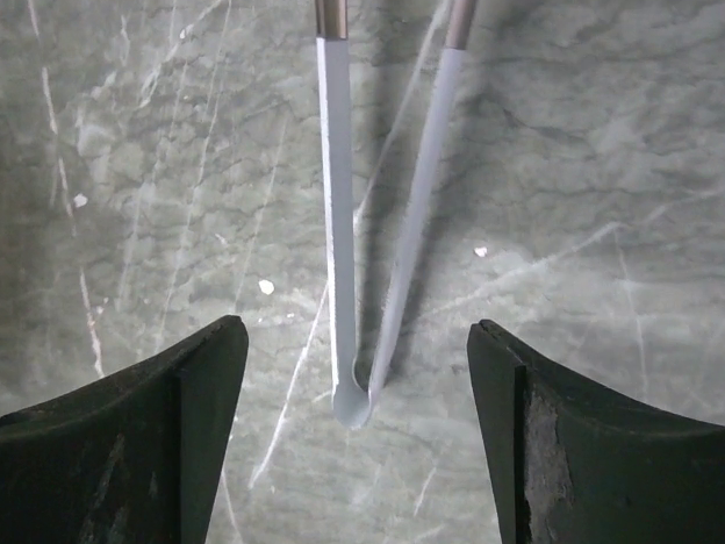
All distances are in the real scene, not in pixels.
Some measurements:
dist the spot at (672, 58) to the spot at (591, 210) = 5.0 cm
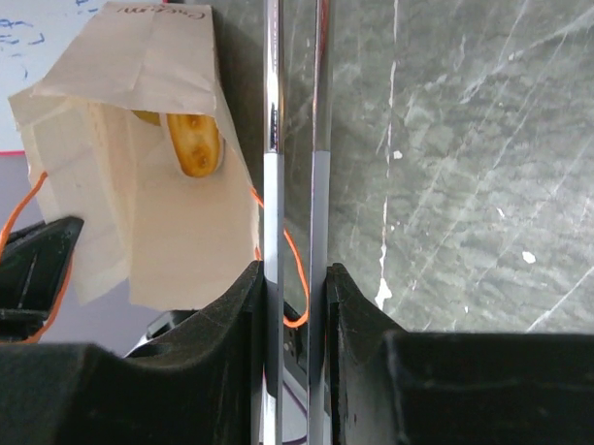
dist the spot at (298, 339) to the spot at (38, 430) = 51.5 cm
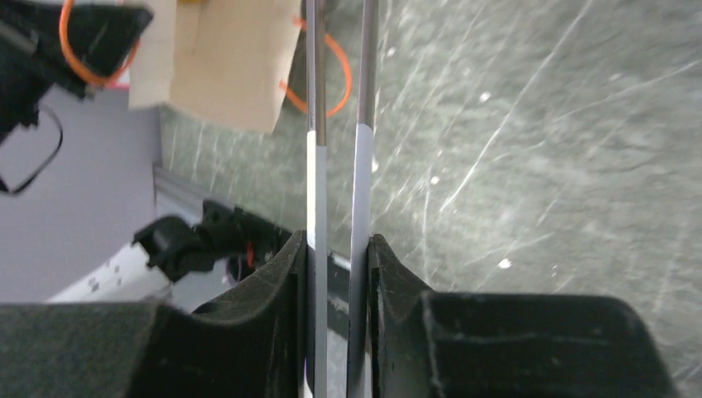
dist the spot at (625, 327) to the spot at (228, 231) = 57.4 cm
